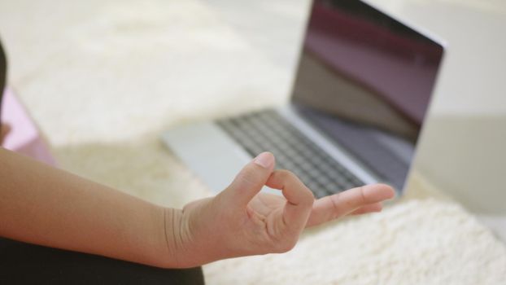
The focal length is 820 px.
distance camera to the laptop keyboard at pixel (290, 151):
1048 mm
